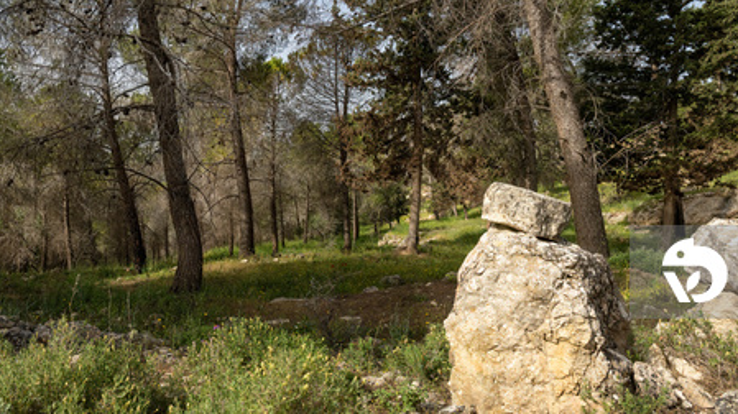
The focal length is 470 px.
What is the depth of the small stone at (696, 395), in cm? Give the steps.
Endpoints: (677, 379), (713, 408)
Real size ~ 38.7 cm
Size in pixels = sqrt((713 - 677)**2 + (408 - 379)**2) = 46 px
Distance = focal length * real size / size in pixels = 470 * 38.7 / 46 = 395.4 cm
